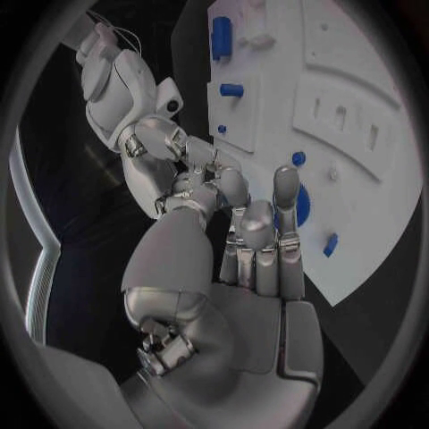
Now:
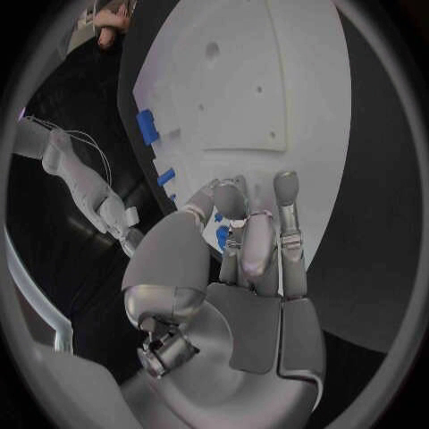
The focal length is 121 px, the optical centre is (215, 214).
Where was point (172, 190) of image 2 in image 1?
[222, 123]
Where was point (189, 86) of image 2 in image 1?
out of view
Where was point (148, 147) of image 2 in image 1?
[202, 74]
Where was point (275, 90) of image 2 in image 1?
out of view
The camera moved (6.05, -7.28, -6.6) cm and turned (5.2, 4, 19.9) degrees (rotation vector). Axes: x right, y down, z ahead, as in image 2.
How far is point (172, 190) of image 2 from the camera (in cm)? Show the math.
Same point in image 1: (222, 123)
Lens distortion: too large to triangulate
Depth ≈ 29.9 cm
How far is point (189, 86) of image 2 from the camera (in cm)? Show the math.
Same point in image 1: out of view, so can't triangulate
Depth ≈ 11.0 cm
